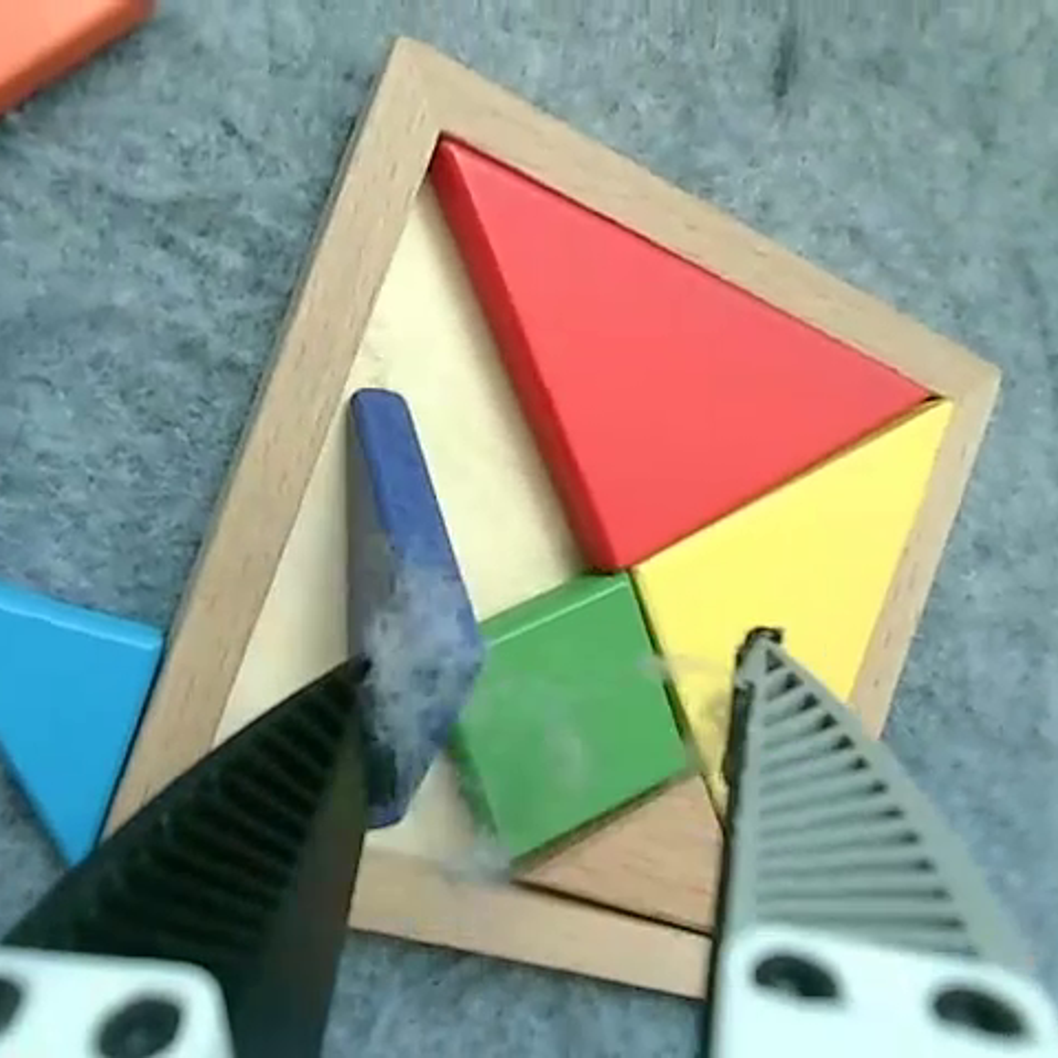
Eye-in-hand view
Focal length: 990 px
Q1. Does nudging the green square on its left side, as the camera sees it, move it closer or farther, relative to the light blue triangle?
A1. farther

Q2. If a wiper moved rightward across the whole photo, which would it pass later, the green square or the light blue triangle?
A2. the green square

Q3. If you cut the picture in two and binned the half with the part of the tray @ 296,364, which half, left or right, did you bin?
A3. left

